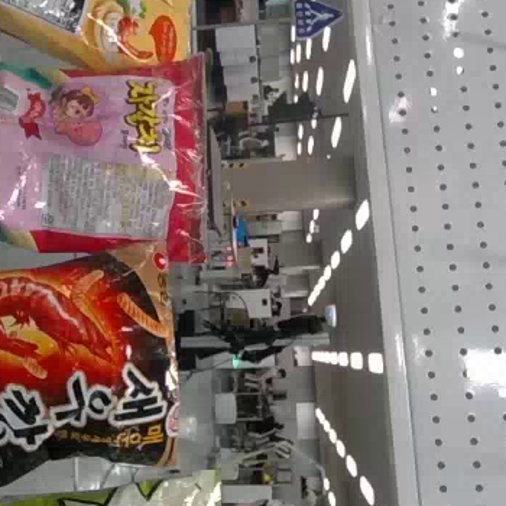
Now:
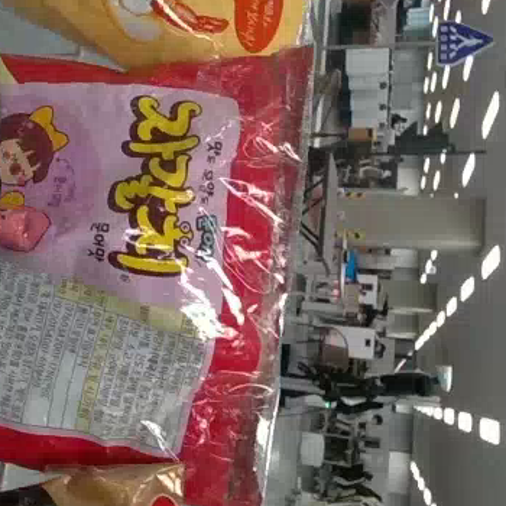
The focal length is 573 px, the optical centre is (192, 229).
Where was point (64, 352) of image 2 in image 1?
[110, 197]
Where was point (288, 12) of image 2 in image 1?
[180, 45]
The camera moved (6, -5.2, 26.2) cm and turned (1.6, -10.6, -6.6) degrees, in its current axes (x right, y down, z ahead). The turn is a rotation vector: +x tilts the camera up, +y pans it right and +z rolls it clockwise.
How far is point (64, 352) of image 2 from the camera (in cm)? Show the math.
In image 1: (110, 197)
Lens distortion: small
Corrected for the turn = (110, 197) rotated by (-1.6, 10.6, 6.6) degrees = (220, 210)
Disparity in x = 220 − 64 = 156 px
Pixels from centre = 220 − 192 = 28 px
Depth = (focal length × move right − pixels from centre × move ahead) / disparity = (573 × 6 − 28 × 26.2) / 156 = (3438 − 733.6) / 156 = 2704.4 / 156 = 17.3 cm
